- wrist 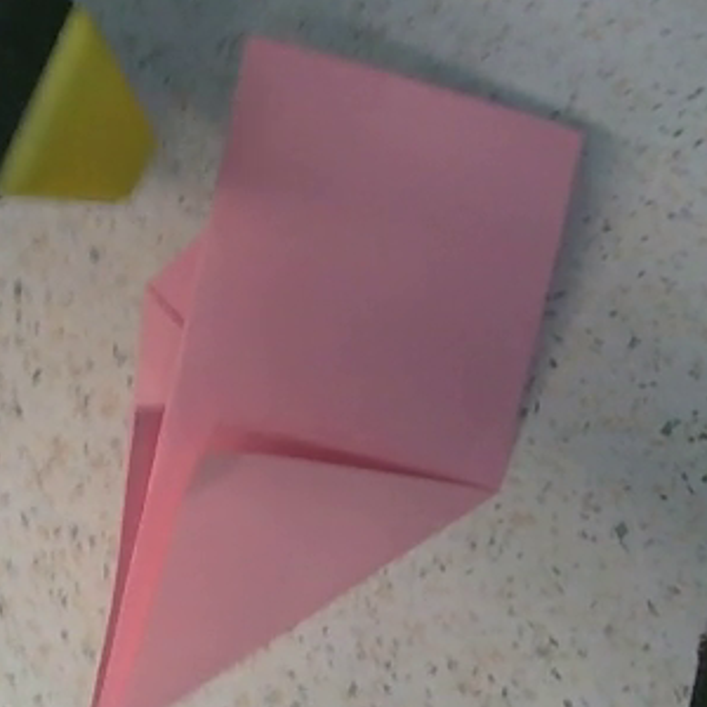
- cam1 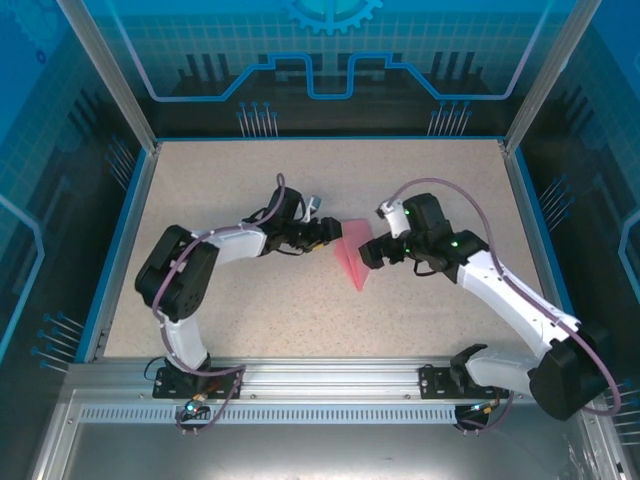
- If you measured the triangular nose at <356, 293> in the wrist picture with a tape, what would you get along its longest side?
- It's 15.5 cm long.
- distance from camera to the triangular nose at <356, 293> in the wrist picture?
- Maybe 24.0 cm.
